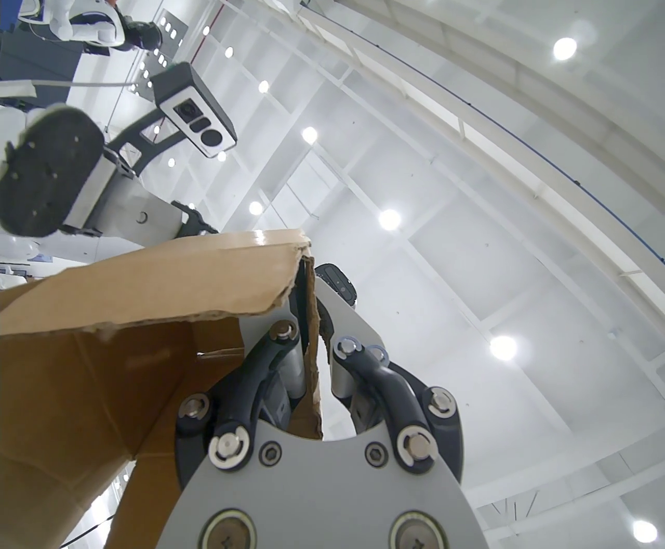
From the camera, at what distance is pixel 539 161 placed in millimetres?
3376

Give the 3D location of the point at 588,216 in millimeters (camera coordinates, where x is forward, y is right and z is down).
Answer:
(3108, 3585, -869)

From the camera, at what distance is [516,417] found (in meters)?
4.097

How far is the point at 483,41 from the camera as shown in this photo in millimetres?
3455

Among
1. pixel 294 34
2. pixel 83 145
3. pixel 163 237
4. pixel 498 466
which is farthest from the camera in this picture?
pixel 294 34

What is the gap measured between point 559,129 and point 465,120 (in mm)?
1378

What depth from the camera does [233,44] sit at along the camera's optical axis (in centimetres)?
654.8

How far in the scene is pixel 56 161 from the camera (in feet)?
0.315

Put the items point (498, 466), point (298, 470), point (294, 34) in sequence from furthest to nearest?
point (294, 34), point (498, 466), point (298, 470)

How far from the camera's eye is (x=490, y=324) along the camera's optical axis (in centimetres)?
425.3

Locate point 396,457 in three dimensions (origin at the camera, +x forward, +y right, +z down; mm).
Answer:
(61, 18, 44)

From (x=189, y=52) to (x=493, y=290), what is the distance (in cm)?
992.8

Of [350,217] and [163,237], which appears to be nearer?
[163,237]

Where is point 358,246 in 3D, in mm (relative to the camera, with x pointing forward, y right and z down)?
(5577, 783, -768)

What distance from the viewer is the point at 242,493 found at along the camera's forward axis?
0.180 ft

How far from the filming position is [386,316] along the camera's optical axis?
504.9cm

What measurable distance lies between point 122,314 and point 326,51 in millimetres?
7648

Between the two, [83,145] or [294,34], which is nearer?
[83,145]

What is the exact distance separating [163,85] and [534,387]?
18.277ft

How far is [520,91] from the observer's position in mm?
3651

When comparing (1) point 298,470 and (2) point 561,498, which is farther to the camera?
(2) point 561,498

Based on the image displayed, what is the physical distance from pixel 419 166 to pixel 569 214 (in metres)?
2.686

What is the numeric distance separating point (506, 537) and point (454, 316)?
183.58 inches
